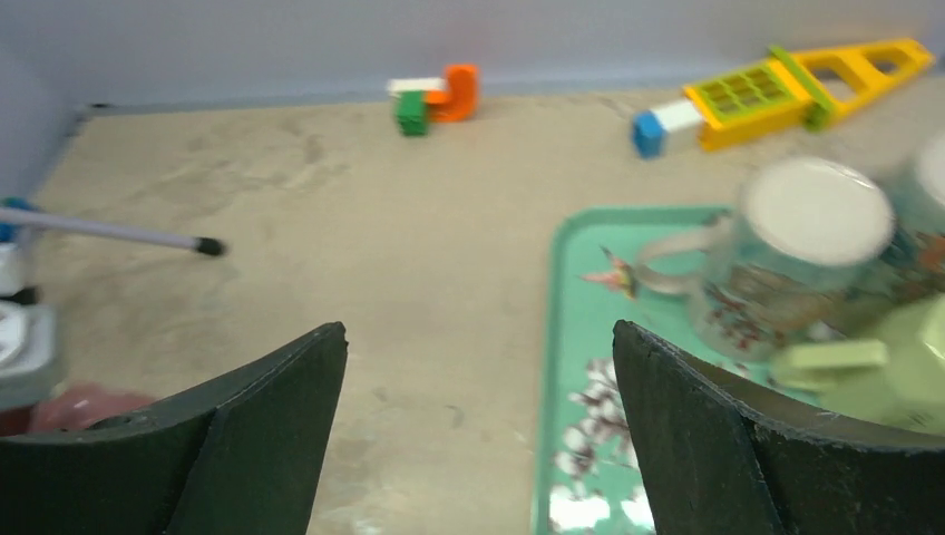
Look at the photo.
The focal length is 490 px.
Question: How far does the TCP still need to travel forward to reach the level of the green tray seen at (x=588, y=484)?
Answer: Still 4.7 centimetres.

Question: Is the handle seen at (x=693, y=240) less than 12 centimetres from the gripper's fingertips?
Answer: no

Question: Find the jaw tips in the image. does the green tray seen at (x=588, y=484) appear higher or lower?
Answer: In the image, the green tray seen at (x=588, y=484) appears lower than the jaw tips.

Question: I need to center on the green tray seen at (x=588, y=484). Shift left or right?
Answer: Should be right.

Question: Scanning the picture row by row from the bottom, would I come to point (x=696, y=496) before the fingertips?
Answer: Yes.

